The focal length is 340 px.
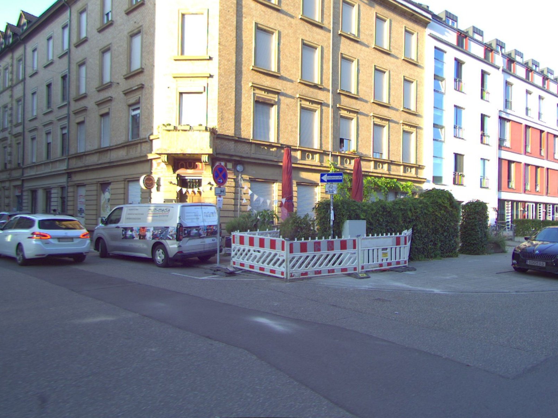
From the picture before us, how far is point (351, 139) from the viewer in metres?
21.2

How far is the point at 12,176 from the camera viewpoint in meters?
27.8

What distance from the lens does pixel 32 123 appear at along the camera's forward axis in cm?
2564

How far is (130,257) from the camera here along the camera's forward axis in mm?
11952

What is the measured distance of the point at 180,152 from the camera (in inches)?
591

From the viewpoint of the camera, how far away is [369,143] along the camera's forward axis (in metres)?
22.0

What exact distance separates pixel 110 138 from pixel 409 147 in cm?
1940

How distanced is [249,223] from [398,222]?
5325mm

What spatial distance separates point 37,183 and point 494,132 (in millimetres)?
37433

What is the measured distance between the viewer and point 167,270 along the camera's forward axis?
9.41 m

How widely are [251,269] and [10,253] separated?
23.8ft

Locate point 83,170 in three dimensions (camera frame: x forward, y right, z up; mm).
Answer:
(20710, -12084, 2310)

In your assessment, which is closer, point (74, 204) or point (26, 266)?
point (26, 266)

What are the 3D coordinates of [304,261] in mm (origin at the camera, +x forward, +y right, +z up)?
(8765, 631, -1275)

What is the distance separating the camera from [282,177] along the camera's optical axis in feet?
46.2

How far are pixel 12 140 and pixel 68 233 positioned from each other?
1016 inches

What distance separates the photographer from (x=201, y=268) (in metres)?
9.63

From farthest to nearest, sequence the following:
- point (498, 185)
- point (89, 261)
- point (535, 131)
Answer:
point (535, 131) → point (498, 185) → point (89, 261)

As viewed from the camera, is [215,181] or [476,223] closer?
[215,181]

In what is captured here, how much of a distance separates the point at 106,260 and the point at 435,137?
2389cm

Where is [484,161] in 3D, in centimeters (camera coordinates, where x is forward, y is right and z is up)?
(3024, 1753, 388)

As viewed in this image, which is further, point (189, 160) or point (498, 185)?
point (498, 185)

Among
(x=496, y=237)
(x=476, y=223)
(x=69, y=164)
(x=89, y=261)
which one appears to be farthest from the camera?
(x=69, y=164)
